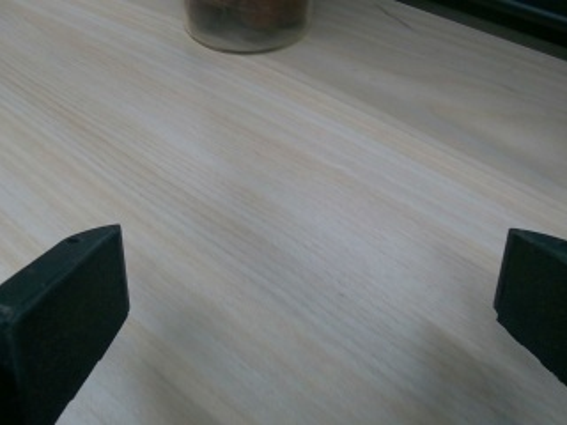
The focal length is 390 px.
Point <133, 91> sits 16.5 centimetres from the camera.
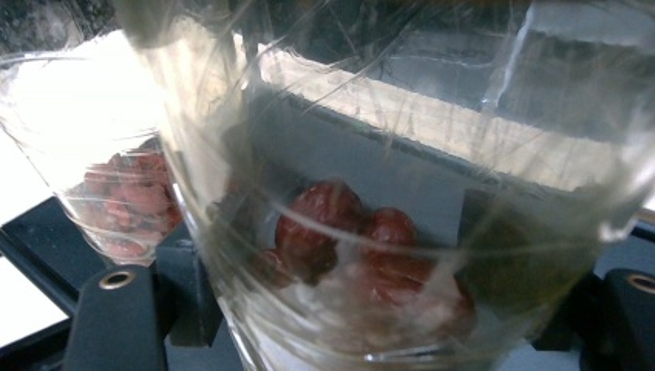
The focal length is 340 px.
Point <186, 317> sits 6.3 centimetres from the camera.
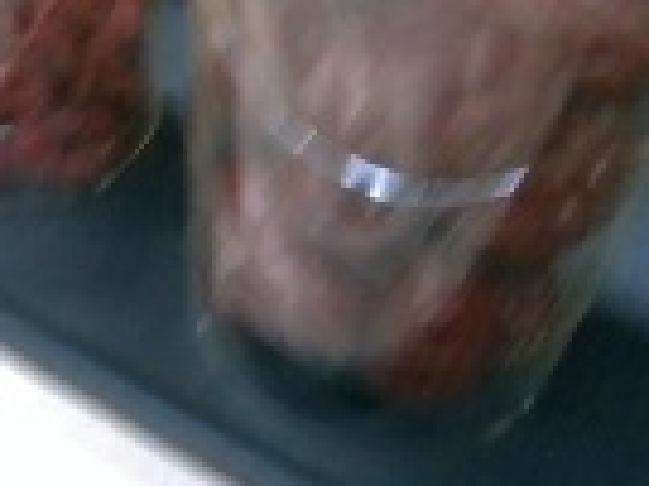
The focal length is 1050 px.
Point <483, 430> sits 18.0 centimetres from the camera.
